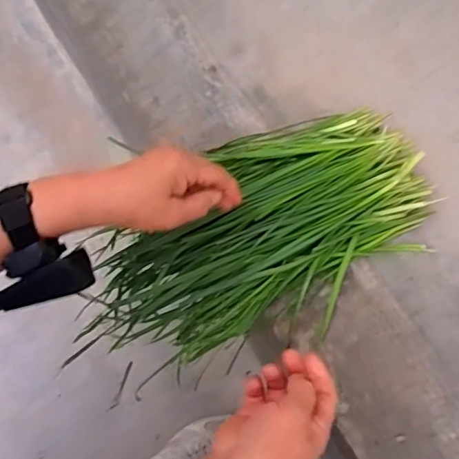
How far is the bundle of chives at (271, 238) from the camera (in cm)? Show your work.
Edges: (75, 338), (428, 250)
Actual size ≈ 36.2 cm
Size in pixels = √((428 − 75)² + (338 − 250)²) = 364 px
Focal length ≈ 490 px
Depth = focal length × actual size / size in pixels = 490 × 36.2 / 364 = 48.7 cm
